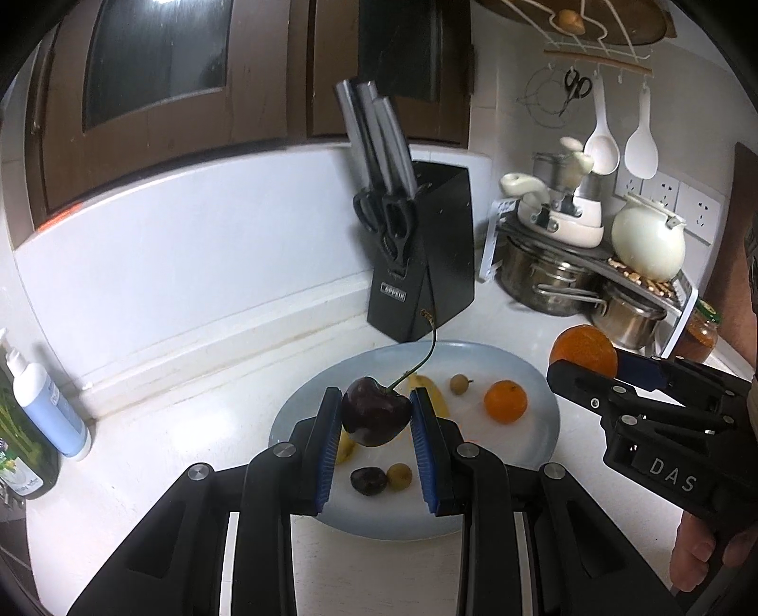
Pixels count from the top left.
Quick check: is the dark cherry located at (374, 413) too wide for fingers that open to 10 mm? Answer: yep
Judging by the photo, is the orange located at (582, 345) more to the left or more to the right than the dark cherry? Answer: right
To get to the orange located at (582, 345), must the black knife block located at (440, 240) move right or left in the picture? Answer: right
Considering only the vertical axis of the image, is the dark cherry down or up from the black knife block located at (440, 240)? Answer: down
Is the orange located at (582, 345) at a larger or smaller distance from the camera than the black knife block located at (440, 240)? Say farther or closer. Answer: closer
